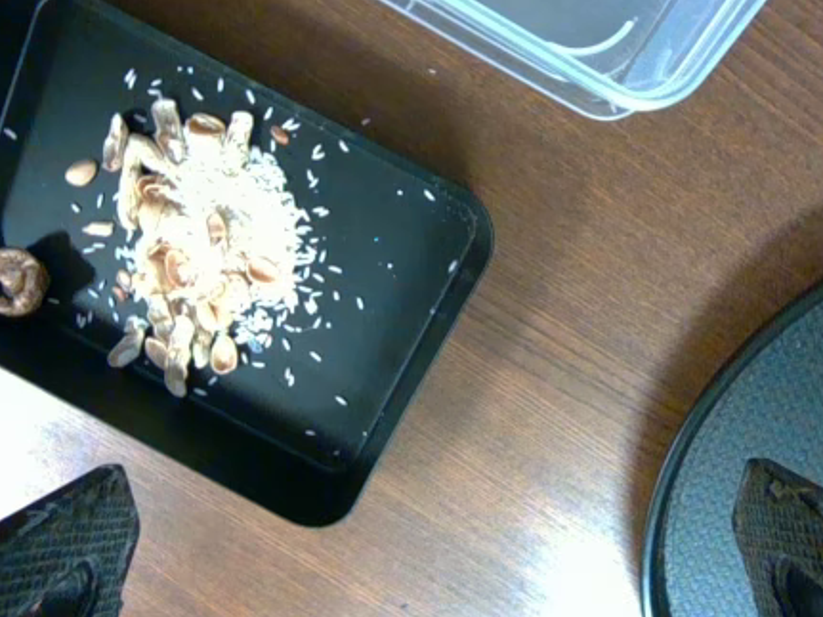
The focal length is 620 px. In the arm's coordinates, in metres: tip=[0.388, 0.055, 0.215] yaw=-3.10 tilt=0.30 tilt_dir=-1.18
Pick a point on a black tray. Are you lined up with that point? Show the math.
Black tray: at (39, 48)
Spot straight below the gripper: (485, 271)
Offset right in the picture ≈ -0.227 m
Offset up in the picture ≈ 0.107 m
Picture right, in the arm's axes = (cos(yaw), sin(yaw)) = (cos(-3.10), sin(-3.10)) = (-0.999, -0.042)
Picture up, in the arm's axes = (-sin(yaw), cos(yaw)) = (0.042, -0.999)
Move = offset right · picture right + offset up · picture up = -0.227 · (-0.999, -0.042) + 0.107 · (0.042, -0.999) = (0.231, -0.097) m
New position = tip + move = (0.388, 0.055) + (0.231, -0.097) = (0.619, -0.042) m
Length of the move = √(0.231² + (-0.097)²) = 0.251 m
Lined up (within 0.02 m)? 0.251 ≥ 0.02, so no
